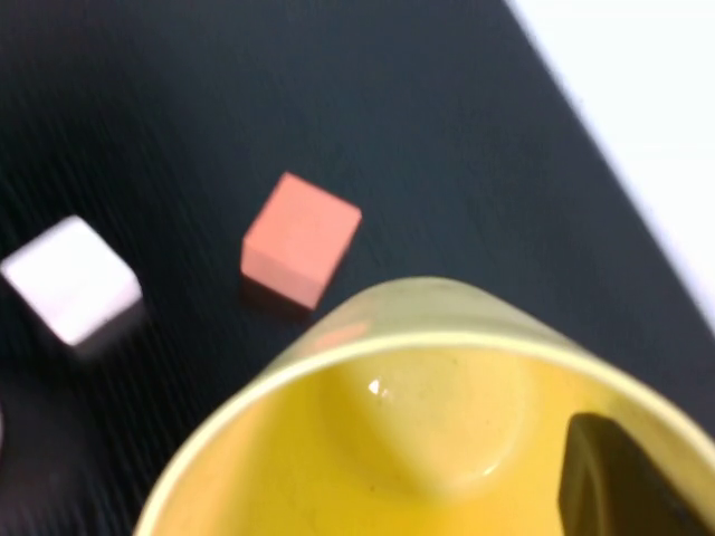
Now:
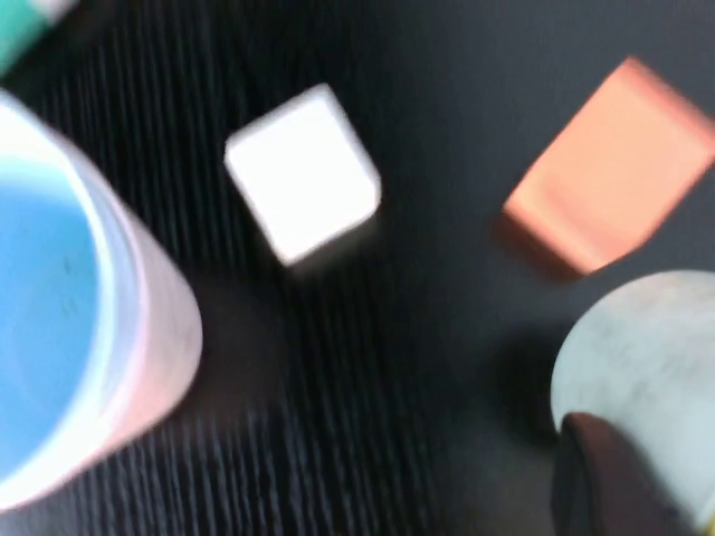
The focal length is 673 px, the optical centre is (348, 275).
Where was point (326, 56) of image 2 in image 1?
[77, 186]
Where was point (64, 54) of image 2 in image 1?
out of view
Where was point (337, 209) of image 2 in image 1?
[104, 297]
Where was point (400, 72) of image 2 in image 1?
[138, 190]
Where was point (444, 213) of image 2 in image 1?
[191, 287]
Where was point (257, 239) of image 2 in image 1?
[40, 334]
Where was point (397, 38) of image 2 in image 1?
[131, 167]
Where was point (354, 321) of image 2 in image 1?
[133, 381]
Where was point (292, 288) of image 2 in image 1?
[76, 367]
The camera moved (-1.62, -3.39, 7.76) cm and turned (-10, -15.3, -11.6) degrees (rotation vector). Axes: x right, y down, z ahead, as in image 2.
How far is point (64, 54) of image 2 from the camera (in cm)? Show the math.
In image 1: out of view, so can't triangulate
Depth: about 24.8 cm
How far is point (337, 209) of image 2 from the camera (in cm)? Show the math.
In image 1: (104, 297)
Lens distortion: small
With the camera's turn undone = (104, 297) rotated by (10, 15.3, 11.6) degrees = (303, 151)
Parallax in y = 151 - 209 = -58 px
Pixels from centre = 151 - 275 = -124 px
Depth = (focal length * move down - pixels from centre * move ahead) / parallax = (673 * (-3.39) - (-124) * 7.76) / (-58) = (-2281.47 - (-962.24)) / (-58) = -1319.23 / (-58) = 22.7 cm
